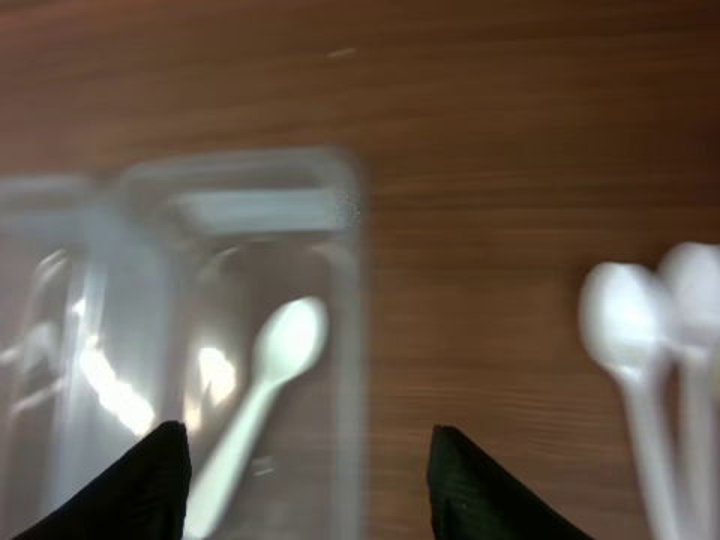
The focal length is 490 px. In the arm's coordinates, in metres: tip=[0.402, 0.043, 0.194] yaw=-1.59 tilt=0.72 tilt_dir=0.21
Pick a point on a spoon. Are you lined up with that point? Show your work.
Spoon: at (260, 398)
Spot straight below the gripper: (374, 416)
Offset right in the picture ≈ -0.070 m
Offset up in the picture ≈ 0.010 m
Picture right, in the arm's axes = (cos(yaw), sin(yaw)) = (cos(-1.59), sin(-1.59)) = (-0.019, -1.000)
Picture up, in the arm's axes = (-sin(yaw), cos(yaw)) = (1.000, -0.019)
Move = offset right · picture right + offset up · picture up = -0.070 · (-0.019, -1.000) + 0.010 · (1.000, -0.019) = (0.011, 0.070) m
Target = tip + move = (0.402, 0.043) + (0.011, 0.070) = (0.413, 0.113) m
Distance to move = √(0.011² + 0.070²) = 0.071 m
Lined up (within 0.02 m)? 0.071 ≥ 0.02, so no
